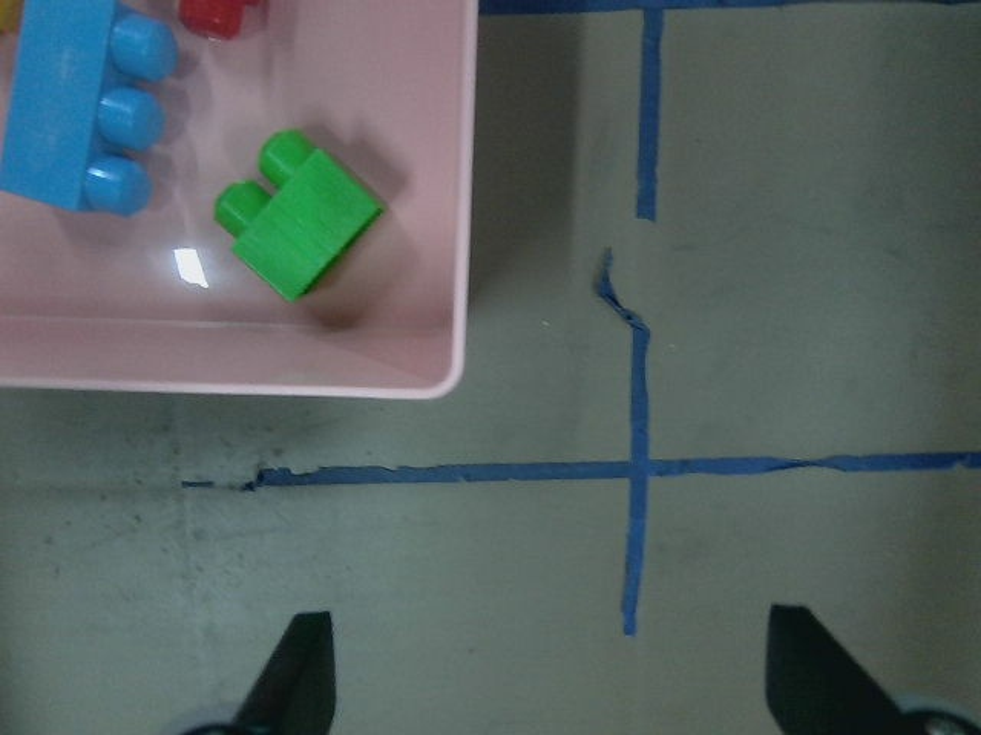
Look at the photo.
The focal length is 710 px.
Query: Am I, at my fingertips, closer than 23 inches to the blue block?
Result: yes
